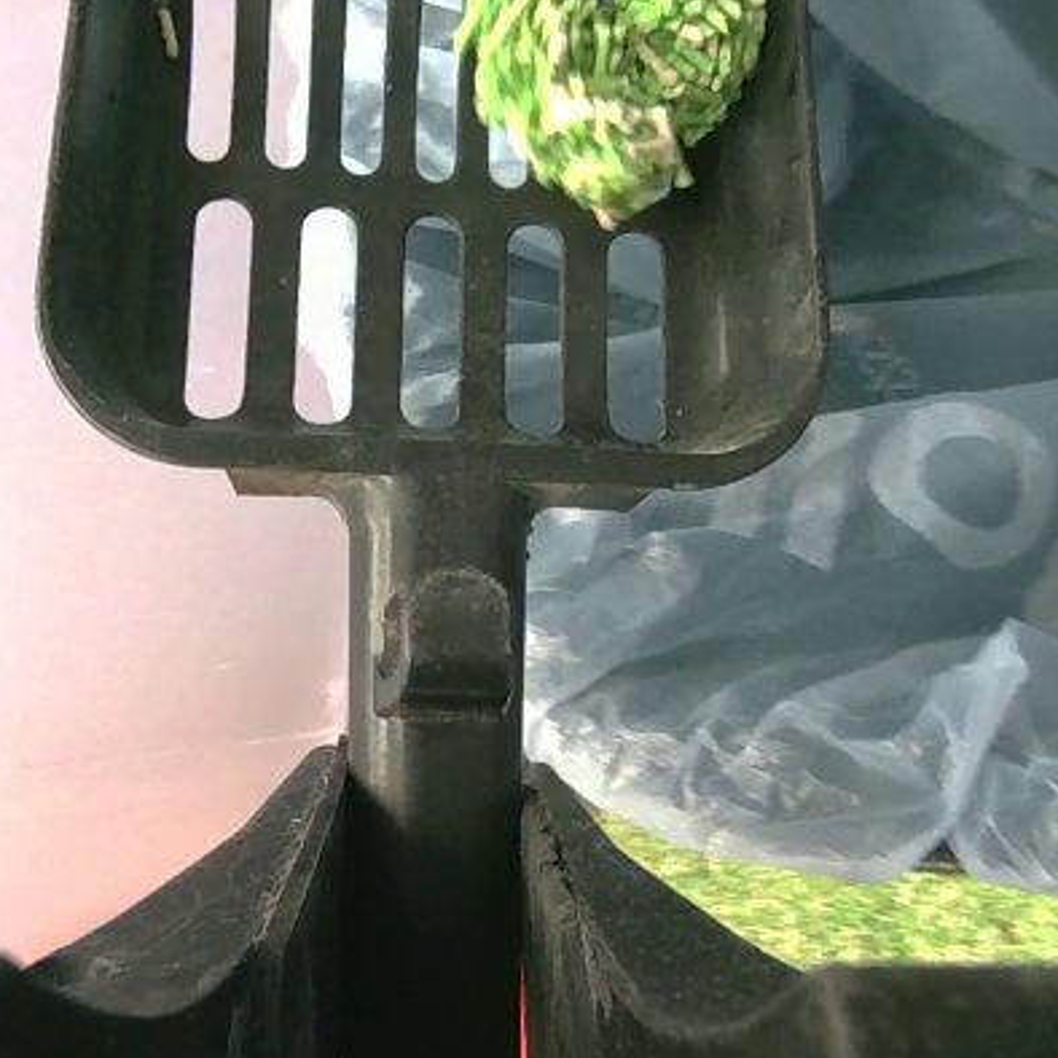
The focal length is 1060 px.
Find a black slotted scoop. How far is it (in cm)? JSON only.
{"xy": [441, 503], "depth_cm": 13.2}
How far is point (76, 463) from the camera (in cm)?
58.4
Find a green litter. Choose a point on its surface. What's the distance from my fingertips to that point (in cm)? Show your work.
Where the fingertips would meet: pixel (429, 777), depth ≈ 14.9 cm
Green litter: pixel (602, 84), depth ≈ 14.6 cm
Ahead = object depth − fingertip depth = 14.6 − 14.9 = -0.3 cm
Right of the fingertips ≈ 2.4 cm
Down from the fingertips ≈ -9.7 cm
Straight-line distance = √(ahead² + right² + down²) = √((-0.3)² + 2.4² + (-9.7)²) = 10.0 cm
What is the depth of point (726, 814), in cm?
16.5
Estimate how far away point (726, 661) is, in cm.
19.3
